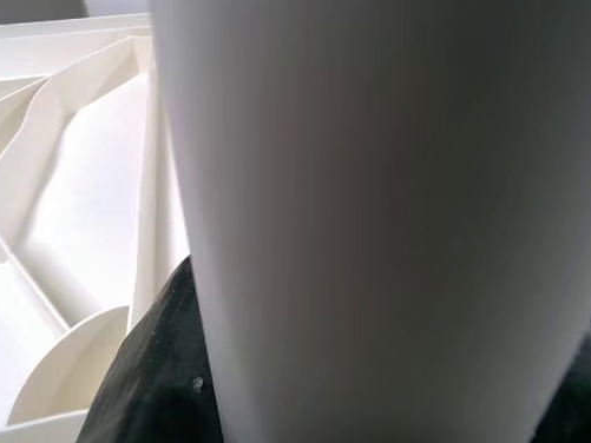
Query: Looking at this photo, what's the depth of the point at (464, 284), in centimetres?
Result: 5.2 centimetres
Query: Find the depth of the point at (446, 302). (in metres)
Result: 0.053 metres
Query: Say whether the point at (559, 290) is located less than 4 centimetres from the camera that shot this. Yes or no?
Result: no
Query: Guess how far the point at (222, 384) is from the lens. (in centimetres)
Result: 6.2 centimetres
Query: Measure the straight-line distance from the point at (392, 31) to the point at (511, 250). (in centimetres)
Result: 2.7 centimetres
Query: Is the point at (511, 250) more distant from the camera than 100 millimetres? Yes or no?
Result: no
